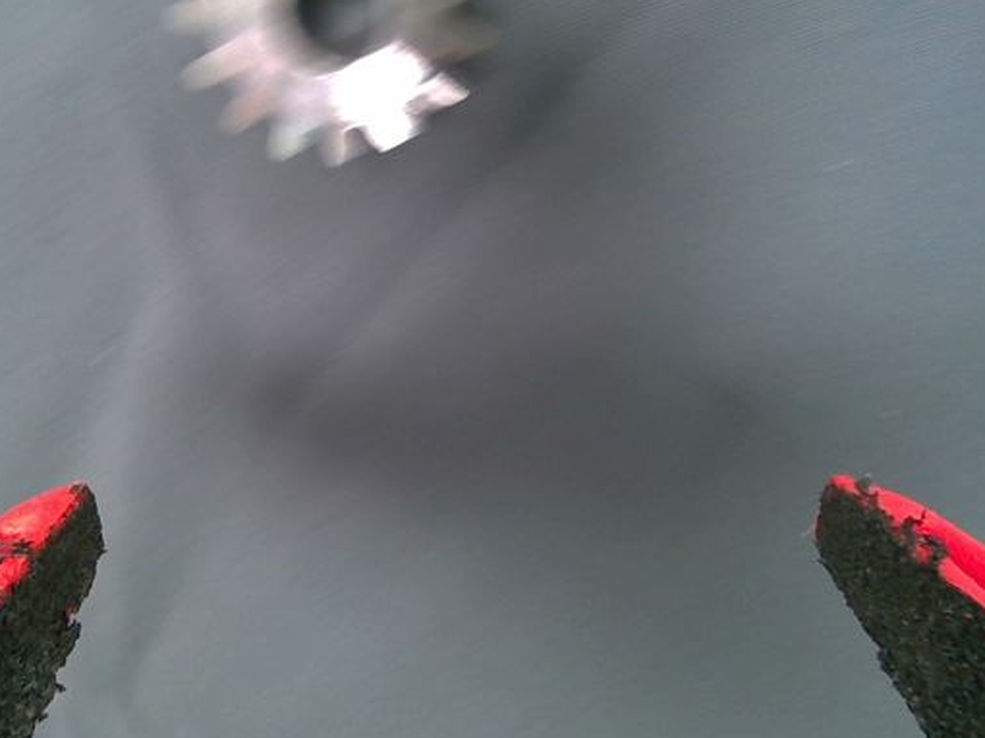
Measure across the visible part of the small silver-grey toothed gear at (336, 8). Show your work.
Actual size: about 4.6 cm
Edges: (180, 3), (462, 12)
Size in pixels = sqrt((462 - 180)^2 + (12 - 3)^2) = 282 px
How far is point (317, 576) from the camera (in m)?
0.185
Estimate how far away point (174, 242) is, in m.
0.140
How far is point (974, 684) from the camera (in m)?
0.071
